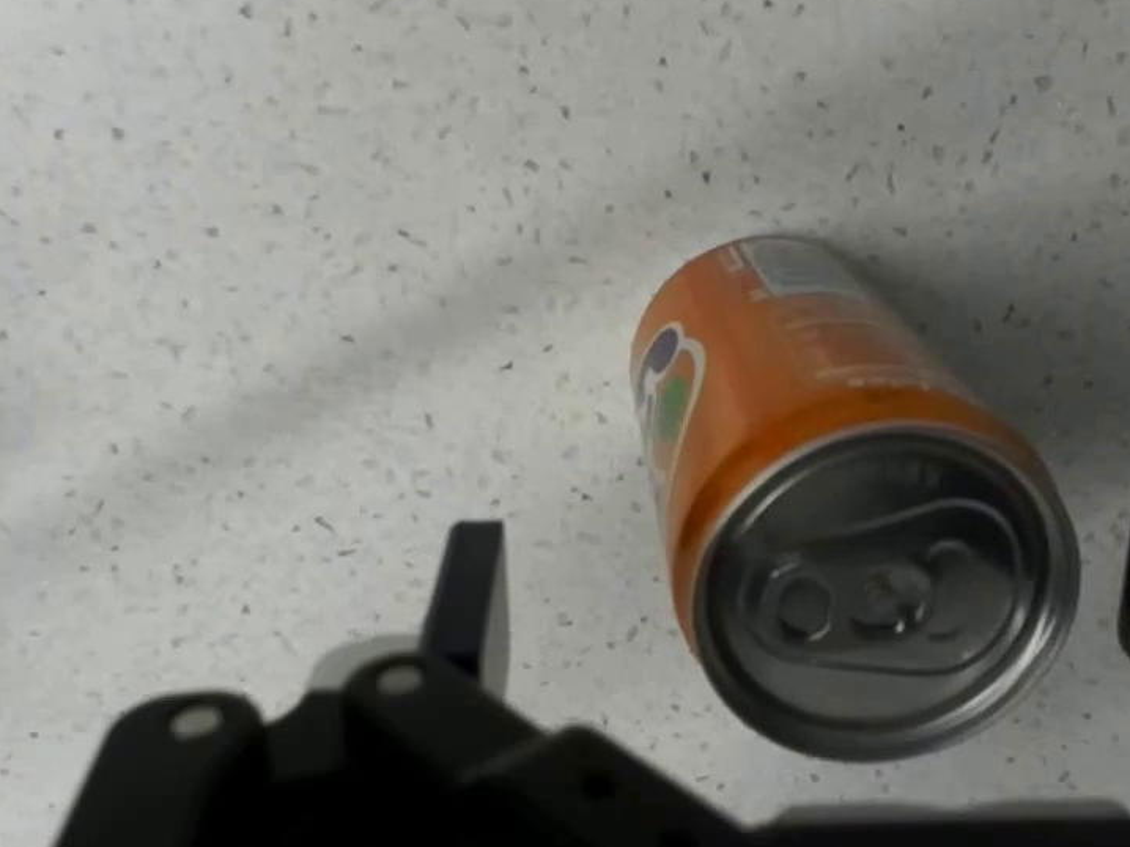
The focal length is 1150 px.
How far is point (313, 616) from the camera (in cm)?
27.1
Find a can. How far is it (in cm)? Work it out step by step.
Position in the image: (866, 526)
Opposite edges: (689, 644), (953, 377)
Span in pixels = sqrt((953 - 689)^2 + (644 - 377)^2) = 375 px
Real span: about 5.3 cm
Distance = focal length * real span / span in pixels = 1150 * 5.3 / 375 = 16.3 cm
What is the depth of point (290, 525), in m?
0.262
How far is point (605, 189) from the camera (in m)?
0.237
